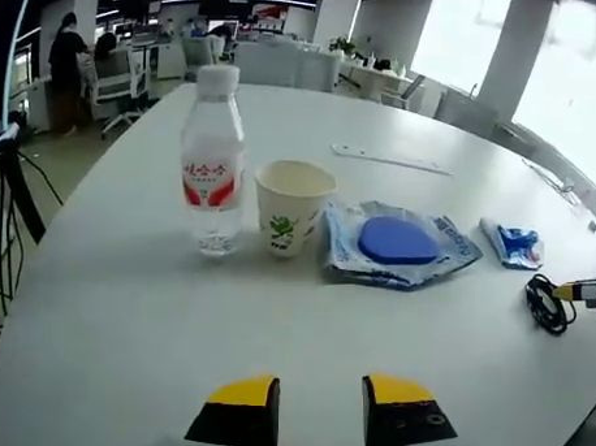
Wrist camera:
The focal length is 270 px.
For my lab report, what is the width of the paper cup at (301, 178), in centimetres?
6.2
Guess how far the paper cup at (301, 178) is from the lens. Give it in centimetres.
27.3
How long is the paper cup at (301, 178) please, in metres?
0.092
